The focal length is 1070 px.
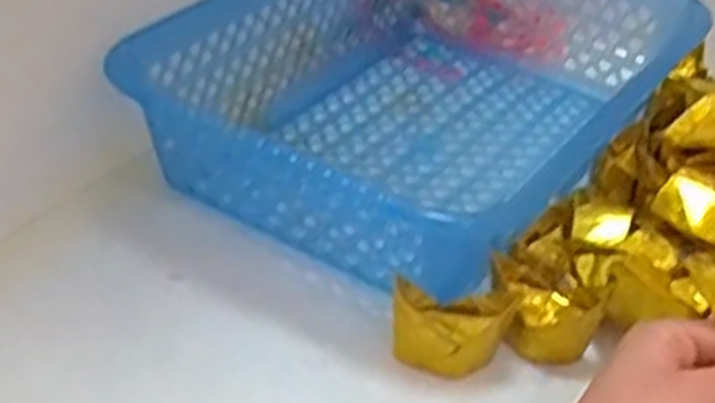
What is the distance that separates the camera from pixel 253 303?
0.53m

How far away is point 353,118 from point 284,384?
23.3 centimetres

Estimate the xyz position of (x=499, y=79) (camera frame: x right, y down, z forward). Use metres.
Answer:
(0.098, -0.084, 0.732)

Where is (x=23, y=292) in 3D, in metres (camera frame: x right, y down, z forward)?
(-0.159, 0.043, 0.519)

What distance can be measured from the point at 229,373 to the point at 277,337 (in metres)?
0.03

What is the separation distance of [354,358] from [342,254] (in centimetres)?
5.5

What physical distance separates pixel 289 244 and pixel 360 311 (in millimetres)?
56

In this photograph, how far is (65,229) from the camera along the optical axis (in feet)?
1.84

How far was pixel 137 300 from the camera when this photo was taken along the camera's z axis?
52.6 cm

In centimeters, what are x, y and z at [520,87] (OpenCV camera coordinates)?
(11.2, -7.8, 72.6)

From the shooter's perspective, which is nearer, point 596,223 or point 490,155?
point 596,223

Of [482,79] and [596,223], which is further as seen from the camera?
[482,79]

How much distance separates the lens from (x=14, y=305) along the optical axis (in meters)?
0.51

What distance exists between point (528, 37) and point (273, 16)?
201 mm

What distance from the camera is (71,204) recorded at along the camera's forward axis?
1.894 ft

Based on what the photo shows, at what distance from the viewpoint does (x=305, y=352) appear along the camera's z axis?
0.51 metres

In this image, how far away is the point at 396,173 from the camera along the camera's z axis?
0.62 m

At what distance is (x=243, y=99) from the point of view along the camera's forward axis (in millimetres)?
647

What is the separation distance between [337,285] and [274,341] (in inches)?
2.01

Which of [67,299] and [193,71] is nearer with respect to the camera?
[67,299]

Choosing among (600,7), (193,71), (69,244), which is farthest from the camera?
(600,7)

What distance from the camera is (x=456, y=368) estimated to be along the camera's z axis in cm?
49.9

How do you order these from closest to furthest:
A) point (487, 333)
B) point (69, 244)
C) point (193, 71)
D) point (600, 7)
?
point (487, 333) < point (69, 244) < point (193, 71) < point (600, 7)
